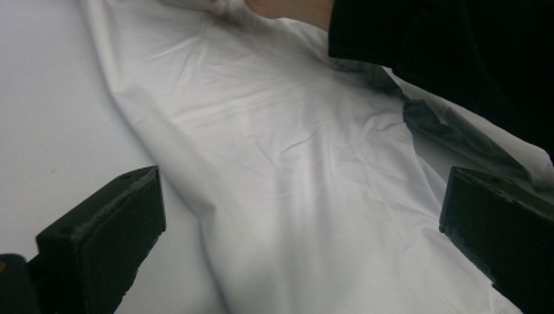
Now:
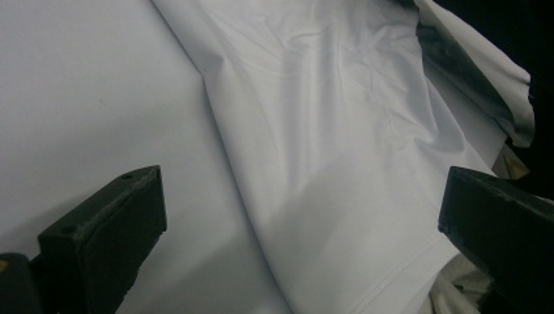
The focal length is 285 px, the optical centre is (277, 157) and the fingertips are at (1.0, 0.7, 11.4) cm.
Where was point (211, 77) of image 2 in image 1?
[206, 225]
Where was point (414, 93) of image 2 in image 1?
[414, 181]
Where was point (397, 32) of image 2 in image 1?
[385, 120]
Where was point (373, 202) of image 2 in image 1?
out of view
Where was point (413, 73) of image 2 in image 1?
[408, 163]
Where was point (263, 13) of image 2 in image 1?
[252, 134]
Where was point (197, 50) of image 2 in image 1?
[192, 197]
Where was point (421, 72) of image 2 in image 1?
[416, 161]
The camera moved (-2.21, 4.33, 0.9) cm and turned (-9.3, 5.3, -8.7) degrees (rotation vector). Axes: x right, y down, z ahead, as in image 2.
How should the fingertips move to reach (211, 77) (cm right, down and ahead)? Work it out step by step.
In image 1: (206, 225)
Lens distortion: small
Corrected for the turn = (206, 225) rotated by (9.3, -5.3, 8.7) degrees = (173, 165)
Shift in y = 165 - 77 = 88 px
Pixels from centre = 165 - 157 = 8 px
Depth = (focal length · move down - pixels from centre · move ahead) / shift = (285 · 4.33 - 8 · 0.9) / 88 = (1234.05 - 7.2) / 88 = 1226.85 / 88 = 13.9 cm
Right of the camera = (x - centre x) · depth / focal length = (211 - 277) · 13.9 / 285 = -3.2 cm
Down from the camera = (y - centre y) · depth / focal length = (77 - 157) · 13.9 / 285 = -3.9 cm
Offset = (right, down, depth) - fingertips = (-3.2, -3.9, 13.9) - (1.0, 0.7, 11.4) = (-4.2, -4.6, 2.5) cm
If I closed now, would that point be between the fingertips? no
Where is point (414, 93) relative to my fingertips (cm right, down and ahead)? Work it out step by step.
In image 1: (414, 181)
Lens distortion: small
Corrected for the turn = (414, 181) rotated by (9.3, -5.3, 8.7) degrees = (381, 152)
Shift in y = 152 - 93 = 59 px
Pixels from centre = 152 - 157 = -5 px
Depth = (focal length · move down - pixels from centre · move ahead) / shift = (285 · 4.33 - (-5) · 0.9) / 59 = (1234.05 - (-4.5)) / 59 = 1238.55 / 59 = 21.0 cm
Right of the camera = (x - centre x) · depth / focal length = (414 - 277) · 21.0 / 285 = 10.1 cm
Down from the camera = (y - centre y) · depth / focal length = (93 - 157) · 21.0 / 285 = -4.7 cm
Offset = (right, down, depth) - fingertips = (10.1, -4.7, 21.0) - (1.0, 0.7, 11.4) = (9.1, -5.4, 9.6) cm
If I closed now, would that point be between the fingertips? no
